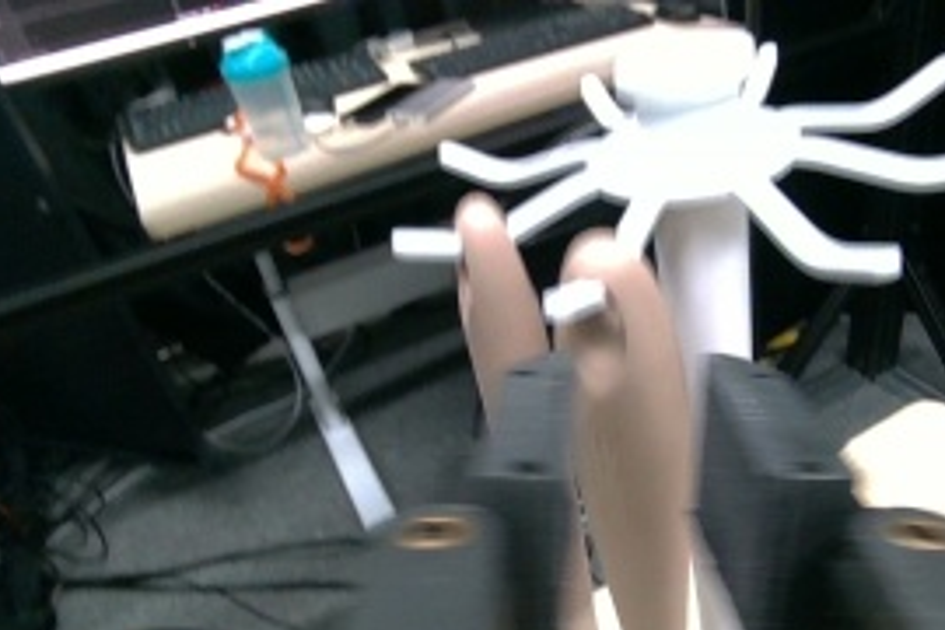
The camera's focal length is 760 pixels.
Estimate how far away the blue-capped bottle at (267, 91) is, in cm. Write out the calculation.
True span ~ 7.6 cm
Endpoints: (240, 105), (290, 80)
Span in pixels = sqrt((290 - 240)**2 + (105 - 80)**2) = 56 px
Distance from the camera = focal length * true span / span in pixels = 760 * 7.6 / 56 = 103.1 cm
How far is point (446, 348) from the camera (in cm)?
202.3
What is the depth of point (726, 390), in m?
0.099
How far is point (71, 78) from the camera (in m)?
1.235
